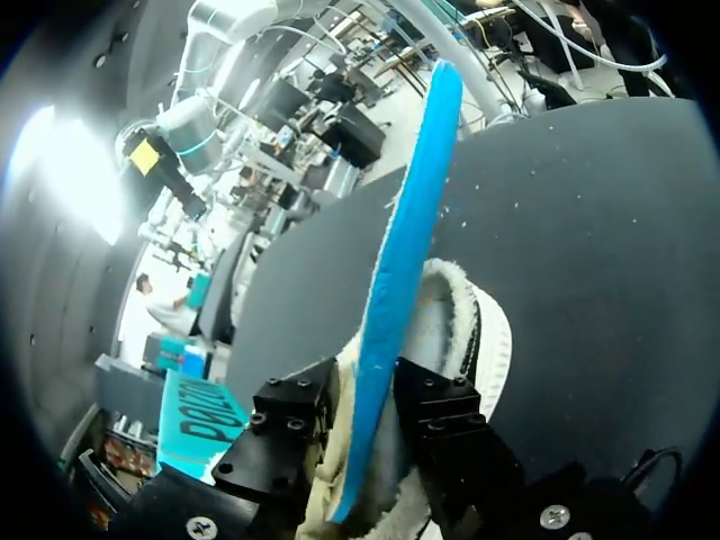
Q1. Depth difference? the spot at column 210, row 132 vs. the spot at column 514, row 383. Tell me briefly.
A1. 22.3 cm.

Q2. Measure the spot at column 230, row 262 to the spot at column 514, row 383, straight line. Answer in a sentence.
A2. That's roughly 139.7 cm.

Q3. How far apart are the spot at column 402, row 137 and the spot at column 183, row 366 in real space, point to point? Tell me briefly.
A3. About 242.7 cm, straight-line.

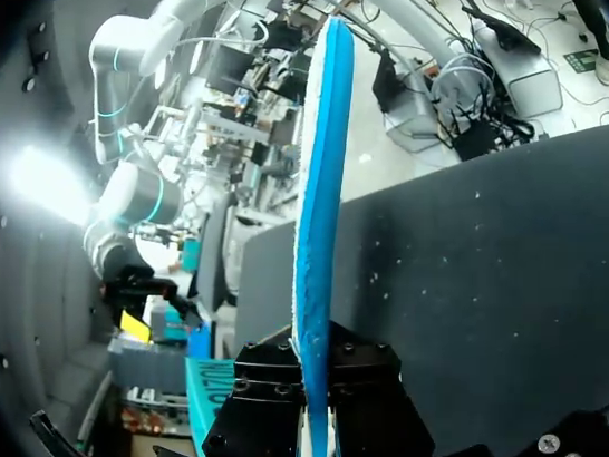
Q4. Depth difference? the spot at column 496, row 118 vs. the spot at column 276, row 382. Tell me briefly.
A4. 53.3 cm.

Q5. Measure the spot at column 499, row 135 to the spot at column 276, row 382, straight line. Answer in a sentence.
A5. That's roughly 99.5 cm.

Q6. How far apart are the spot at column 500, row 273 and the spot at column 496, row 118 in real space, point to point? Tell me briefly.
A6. About 88.1 cm, straight-line.

